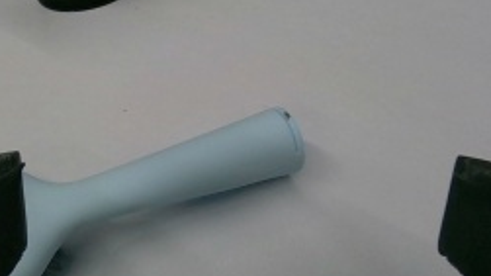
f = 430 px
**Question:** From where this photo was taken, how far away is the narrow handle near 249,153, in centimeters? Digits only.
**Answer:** 17.7

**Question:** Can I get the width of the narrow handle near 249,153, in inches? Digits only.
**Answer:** 0.9

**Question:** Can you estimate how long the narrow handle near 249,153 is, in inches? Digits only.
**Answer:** 3.9

